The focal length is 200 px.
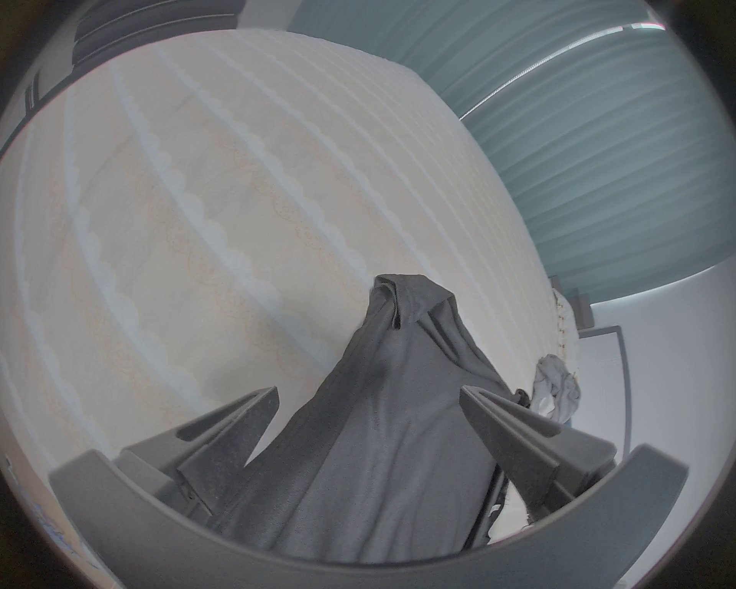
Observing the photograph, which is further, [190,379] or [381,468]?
[381,468]

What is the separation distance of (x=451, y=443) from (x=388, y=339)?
15.7 cm

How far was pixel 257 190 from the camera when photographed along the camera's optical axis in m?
0.135

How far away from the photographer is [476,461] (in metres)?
0.209

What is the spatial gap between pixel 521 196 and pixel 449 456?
146.8cm

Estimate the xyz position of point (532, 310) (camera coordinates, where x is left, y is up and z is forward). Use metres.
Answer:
(-0.522, -0.052, 0.512)

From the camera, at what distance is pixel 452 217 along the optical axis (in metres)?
0.303

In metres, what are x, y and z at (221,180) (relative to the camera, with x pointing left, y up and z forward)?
(0.112, 0.088, 0.120)

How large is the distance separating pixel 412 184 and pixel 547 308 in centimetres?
93.9

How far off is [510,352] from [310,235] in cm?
41.3

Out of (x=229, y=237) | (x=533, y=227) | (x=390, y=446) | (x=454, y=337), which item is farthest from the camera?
(x=533, y=227)

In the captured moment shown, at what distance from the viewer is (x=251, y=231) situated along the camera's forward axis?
0.128 m

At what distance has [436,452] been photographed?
17.0 centimetres

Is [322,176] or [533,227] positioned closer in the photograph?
[322,176]

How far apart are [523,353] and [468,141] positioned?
78.6 cm

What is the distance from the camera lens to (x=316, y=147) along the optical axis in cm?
17.7

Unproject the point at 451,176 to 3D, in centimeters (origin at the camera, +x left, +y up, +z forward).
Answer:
(-17.6, 24.5, 35.9)

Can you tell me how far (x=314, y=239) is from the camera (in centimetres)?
15.5

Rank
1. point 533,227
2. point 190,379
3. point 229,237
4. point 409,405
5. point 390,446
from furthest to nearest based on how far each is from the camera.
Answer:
point 533,227 → point 409,405 → point 390,446 → point 229,237 → point 190,379

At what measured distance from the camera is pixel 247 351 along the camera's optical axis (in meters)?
0.111

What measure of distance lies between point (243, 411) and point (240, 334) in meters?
0.061

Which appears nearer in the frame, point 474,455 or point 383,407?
point 383,407

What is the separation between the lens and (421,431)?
0.166 meters
